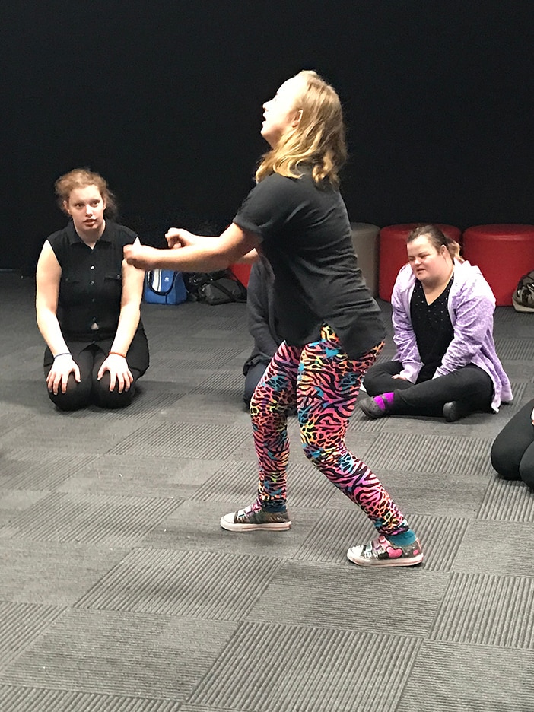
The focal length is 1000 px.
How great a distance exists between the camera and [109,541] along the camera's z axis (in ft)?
8.95

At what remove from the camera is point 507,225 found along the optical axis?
599cm

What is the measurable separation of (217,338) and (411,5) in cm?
248

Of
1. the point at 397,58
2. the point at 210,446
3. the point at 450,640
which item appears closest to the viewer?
the point at 450,640

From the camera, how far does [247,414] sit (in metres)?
3.86

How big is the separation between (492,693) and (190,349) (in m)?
3.21

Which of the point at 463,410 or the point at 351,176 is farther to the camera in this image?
the point at 351,176

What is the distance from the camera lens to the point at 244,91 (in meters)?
6.54

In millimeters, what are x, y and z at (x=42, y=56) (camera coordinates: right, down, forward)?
(-1525, -2030, 6750)

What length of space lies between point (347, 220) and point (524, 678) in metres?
1.10

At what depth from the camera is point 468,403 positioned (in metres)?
3.74

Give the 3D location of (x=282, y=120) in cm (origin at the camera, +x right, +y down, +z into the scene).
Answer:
(4, -55, 232)

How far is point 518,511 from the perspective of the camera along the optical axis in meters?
2.86

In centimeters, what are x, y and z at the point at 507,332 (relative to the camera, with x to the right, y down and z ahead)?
(125, -12, 516)

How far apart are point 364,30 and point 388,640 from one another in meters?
4.81

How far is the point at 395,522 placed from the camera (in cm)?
251

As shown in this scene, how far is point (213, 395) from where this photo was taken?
163 inches

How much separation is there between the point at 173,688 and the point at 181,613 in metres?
0.32

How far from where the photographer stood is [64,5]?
6.59 metres

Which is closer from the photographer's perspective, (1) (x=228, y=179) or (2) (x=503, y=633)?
(2) (x=503, y=633)

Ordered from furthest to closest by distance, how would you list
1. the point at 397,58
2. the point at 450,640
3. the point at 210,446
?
the point at 397,58, the point at 210,446, the point at 450,640

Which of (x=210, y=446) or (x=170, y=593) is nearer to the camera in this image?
(x=170, y=593)

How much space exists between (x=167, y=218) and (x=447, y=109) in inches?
75.7
